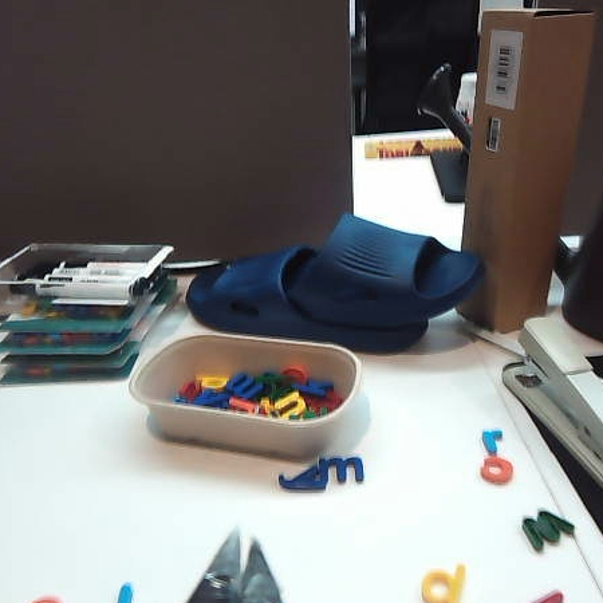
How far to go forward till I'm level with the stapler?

~33 centimetres

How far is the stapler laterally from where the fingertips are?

Right 21 centimetres

